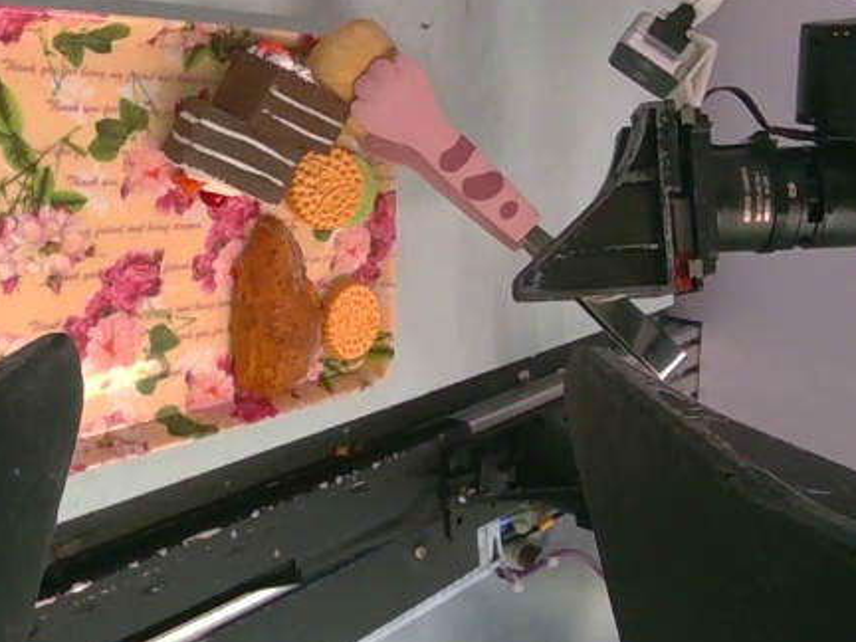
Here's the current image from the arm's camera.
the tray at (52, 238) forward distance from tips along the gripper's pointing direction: 0.180 m
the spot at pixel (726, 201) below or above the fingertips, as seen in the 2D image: above
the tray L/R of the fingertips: left
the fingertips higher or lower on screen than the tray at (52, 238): lower
